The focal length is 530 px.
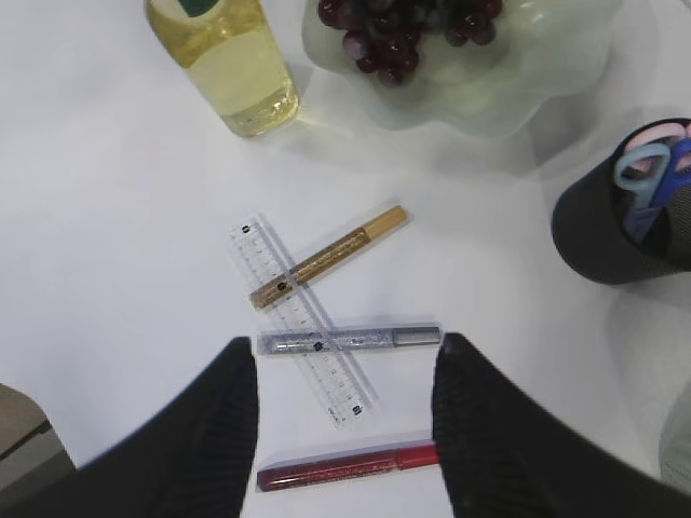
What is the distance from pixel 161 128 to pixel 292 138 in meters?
0.106

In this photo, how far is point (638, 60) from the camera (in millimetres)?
401

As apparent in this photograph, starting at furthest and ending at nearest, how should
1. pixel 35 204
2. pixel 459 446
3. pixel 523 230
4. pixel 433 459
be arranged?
pixel 35 204, pixel 523 230, pixel 433 459, pixel 459 446

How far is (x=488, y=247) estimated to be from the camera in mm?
386

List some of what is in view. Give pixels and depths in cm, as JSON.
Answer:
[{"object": "ruler", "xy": [308, 324], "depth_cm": 38.3}]

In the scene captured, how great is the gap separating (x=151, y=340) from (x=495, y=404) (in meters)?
0.356

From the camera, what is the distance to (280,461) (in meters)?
0.373

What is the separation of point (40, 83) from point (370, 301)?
1.078 ft

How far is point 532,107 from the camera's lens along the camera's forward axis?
34.2cm

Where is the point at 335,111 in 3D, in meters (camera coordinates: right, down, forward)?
(-0.009, -0.099, 0.414)

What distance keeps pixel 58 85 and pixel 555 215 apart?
0.407 meters

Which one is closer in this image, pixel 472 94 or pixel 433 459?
pixel 433 459

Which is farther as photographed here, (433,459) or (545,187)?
(545,187)

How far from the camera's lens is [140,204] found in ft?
1.364

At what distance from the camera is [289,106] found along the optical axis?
0.403m

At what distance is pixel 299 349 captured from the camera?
0.375m

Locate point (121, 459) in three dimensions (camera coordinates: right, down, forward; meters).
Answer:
(-0.031, 0.030, 0.073)

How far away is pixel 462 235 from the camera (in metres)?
0.389
